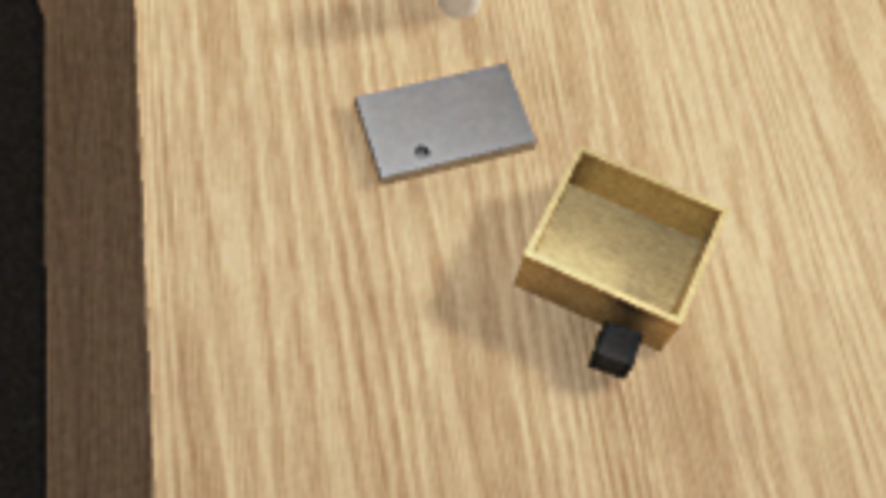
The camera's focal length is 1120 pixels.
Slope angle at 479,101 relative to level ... 0°
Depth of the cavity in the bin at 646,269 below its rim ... 48 mm
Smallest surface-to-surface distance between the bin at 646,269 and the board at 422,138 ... 33 mm
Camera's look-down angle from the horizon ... 64°
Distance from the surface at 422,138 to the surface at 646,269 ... 193 mm
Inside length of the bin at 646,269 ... 106 mm
